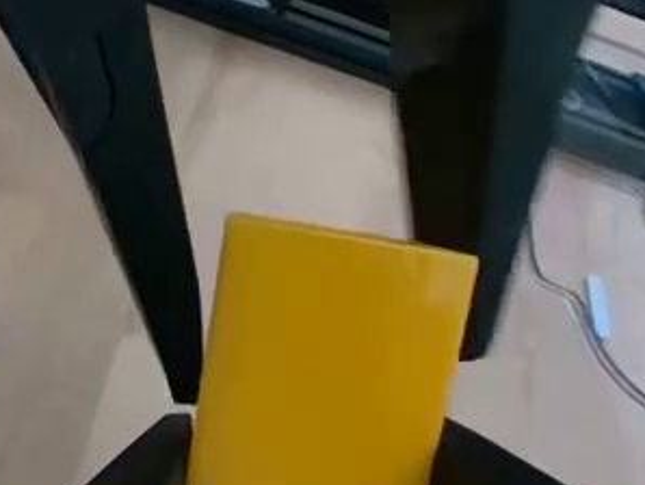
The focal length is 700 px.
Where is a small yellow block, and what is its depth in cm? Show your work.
Pixel: (338, 317)
Edge pixels: (207, 358), (447, 396)
Size in pixels = √((447 - 207)² + (396 - 358)²) = 243 px
True size ≈ 3.0 cm
Depth = focal length · true size / size in pixels = 700 · 3.0 / 243 = 8.6 cm
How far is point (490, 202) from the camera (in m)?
0.101
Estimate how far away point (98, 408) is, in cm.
26.3
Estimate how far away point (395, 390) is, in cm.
8.6
